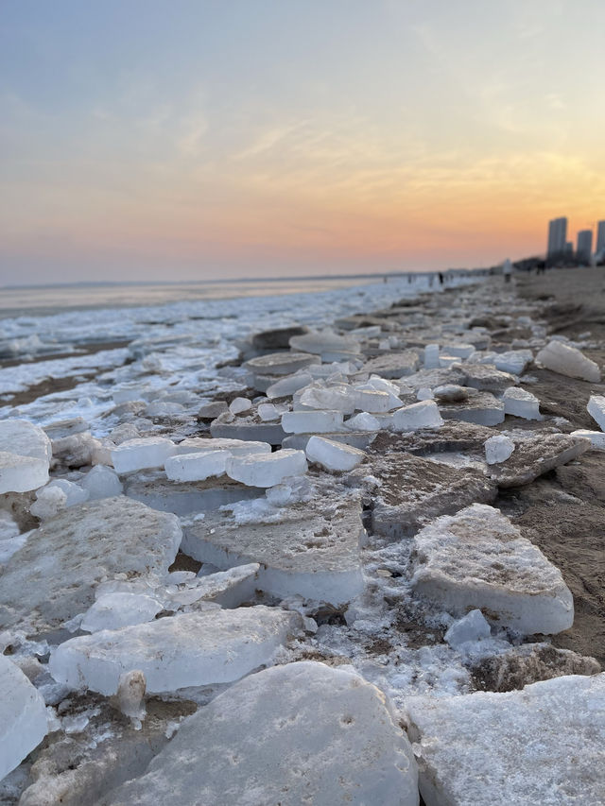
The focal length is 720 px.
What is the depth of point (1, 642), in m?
1.101
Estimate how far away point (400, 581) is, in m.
1.257
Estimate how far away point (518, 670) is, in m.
1.025
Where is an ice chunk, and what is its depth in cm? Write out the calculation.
Pixel: (175, 650)
Endpoints: (50, 669), (296, 627)
Apparent size = √((296 - 50)² + (669 - 627)²) = 250 px
True size ≈ 35.0 cm
Distance = focal length × true size / apparent size = 720 × 35.0 / 250 = 100.8 cm
